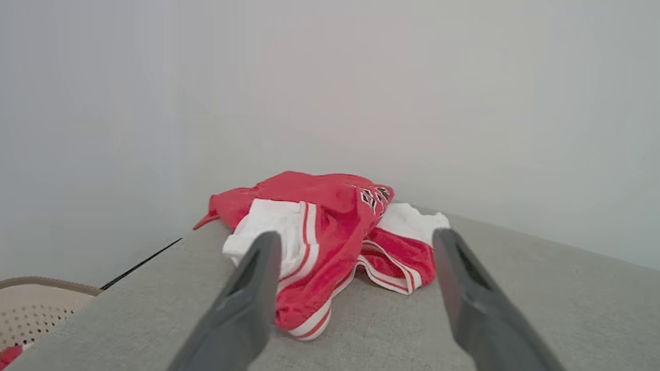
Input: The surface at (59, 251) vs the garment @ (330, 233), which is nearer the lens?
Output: The garment @ (330, 233) is closest.
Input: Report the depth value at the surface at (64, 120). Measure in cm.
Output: 64.8 cm from the camera.
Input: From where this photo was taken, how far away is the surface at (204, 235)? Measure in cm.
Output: The camera is 43.1 cm from the surface at (204, 235).
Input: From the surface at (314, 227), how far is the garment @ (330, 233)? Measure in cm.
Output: They're about 1.9 cm apart.
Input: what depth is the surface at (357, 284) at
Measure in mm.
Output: 356 mm, roughly.
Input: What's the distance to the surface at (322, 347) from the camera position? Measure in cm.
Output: The depth is 29.3 cm.
